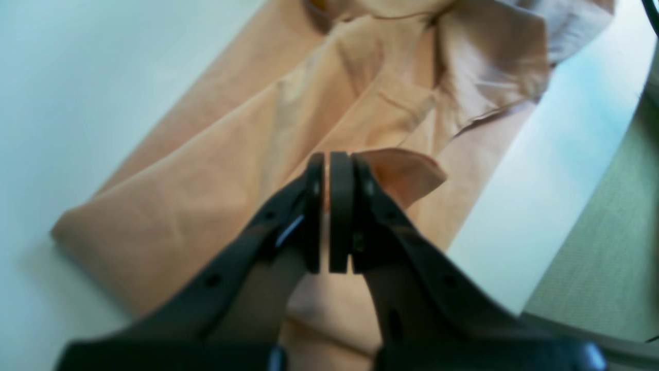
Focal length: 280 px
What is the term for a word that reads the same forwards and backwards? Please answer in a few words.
A palindrome

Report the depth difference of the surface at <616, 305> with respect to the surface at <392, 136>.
~86.1cm

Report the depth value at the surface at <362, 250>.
~9.8cm

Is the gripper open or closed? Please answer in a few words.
Closed, or very nearly so.

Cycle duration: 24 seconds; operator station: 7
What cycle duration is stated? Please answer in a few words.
24 seconds

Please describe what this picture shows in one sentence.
A dark gripper is positioned over a crumpled peach-coloured piece of fabric lying on a pale surface.

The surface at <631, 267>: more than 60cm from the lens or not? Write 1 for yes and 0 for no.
1

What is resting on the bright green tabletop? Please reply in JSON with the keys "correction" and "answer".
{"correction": "The tabletop is not bright green; it is a pale, whitish surface.", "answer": "a crumpled piece of fabric"}

